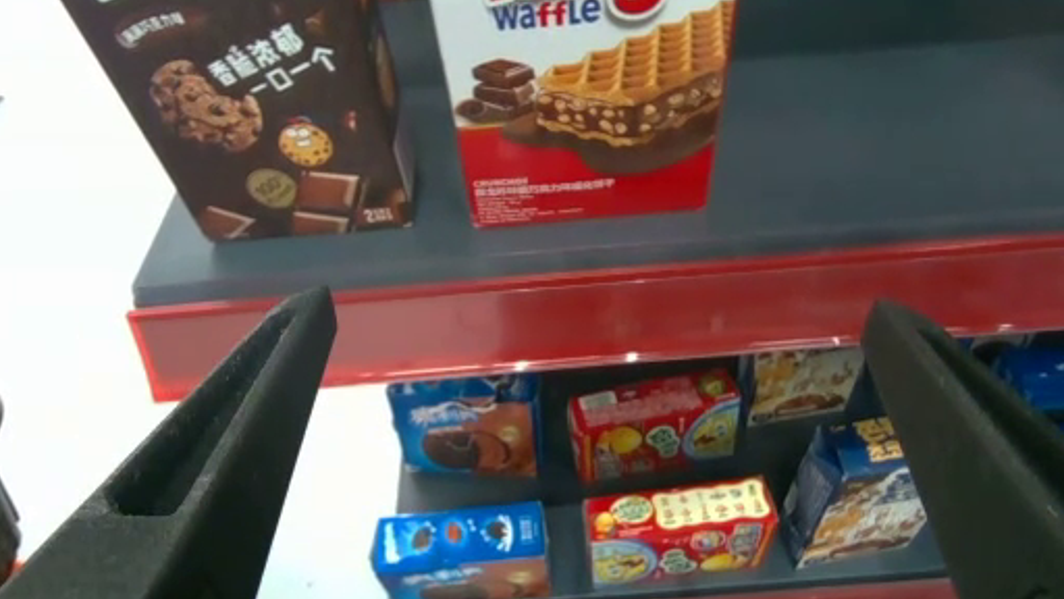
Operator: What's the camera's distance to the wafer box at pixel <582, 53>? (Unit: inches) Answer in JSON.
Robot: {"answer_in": 8.8}
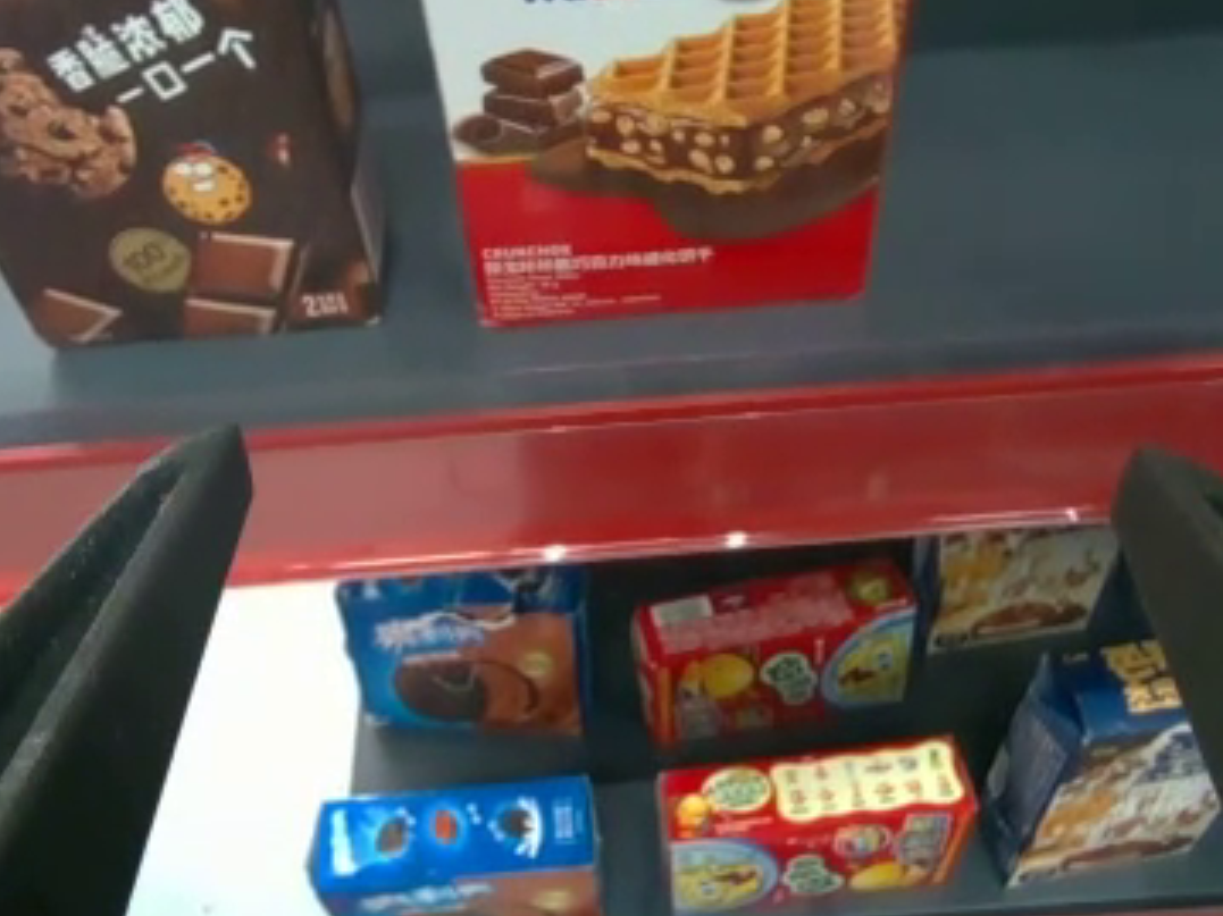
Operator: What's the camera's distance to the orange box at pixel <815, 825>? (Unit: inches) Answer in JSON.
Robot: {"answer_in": 20.6}
